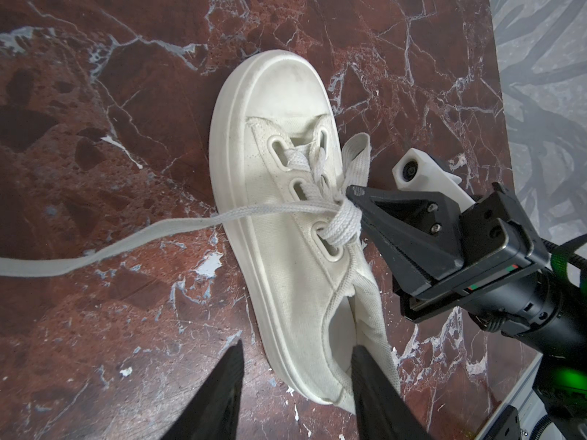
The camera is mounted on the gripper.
Which way, and how far, should the hand shift sideways to be centered on the green light @ (570, 380)?
A: 19.7 centimeters to the right
B: 19.7 centimeters to the left
Answer: A
vertical offset, wrist-cam image, gripper line to the green light @ (570, 380)
A: 8.7 centimeters up
B: 8.7 centimeters down
Answer: B
How far forward is the green light @ (570, 380), measured from the fingertips along where the gripper points?
A: 3.1 centimeters
B: 9.7 centimeters
C: 4.5 centimeters
D: 6.6 centimeters
Answer: C
